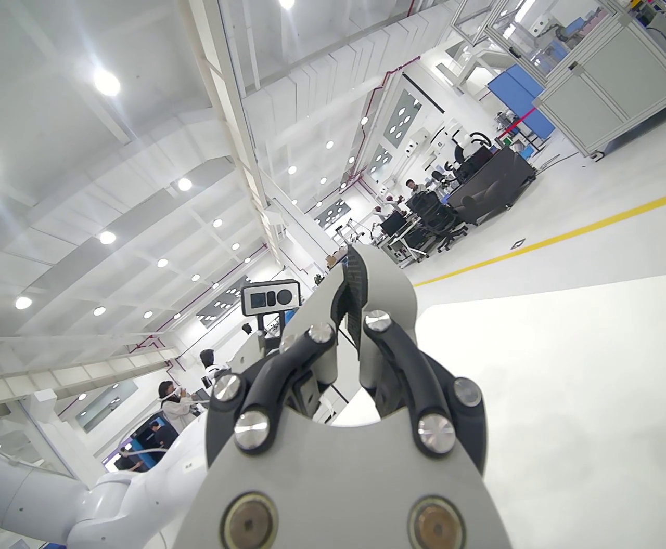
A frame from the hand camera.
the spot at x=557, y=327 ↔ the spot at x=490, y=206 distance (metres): 3.90
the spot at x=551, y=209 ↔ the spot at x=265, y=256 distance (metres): 5.91
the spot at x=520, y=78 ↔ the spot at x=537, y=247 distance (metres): 5.83
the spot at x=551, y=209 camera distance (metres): 2.31
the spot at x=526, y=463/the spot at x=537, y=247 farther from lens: spot at x=537, y=247
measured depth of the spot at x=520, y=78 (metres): 5.36
